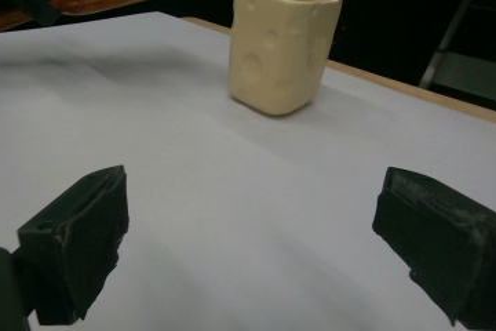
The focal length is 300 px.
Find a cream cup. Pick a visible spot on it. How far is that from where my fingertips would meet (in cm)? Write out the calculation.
Where the fingertips would meet: pixel (245, 182), depth: about 11.2 cm
Cream cup: pixel (283, 53), depth: about 26.9 cm
Ahead = object depth - fingertip depth = 26.9 - 11.2 = 15.7 cm
Right of the fingertips: about 4.7 cm
Down from the fingertips: about -10.7 cm
Total distance = sqrt(ahead^2 + right^2 + down^2) = sqrt(15.7^2 + 4.7^2 + (-10.7)^2) = 19.6 cm
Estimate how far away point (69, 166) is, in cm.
23.6
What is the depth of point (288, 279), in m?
0.170
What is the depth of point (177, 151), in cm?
26.1
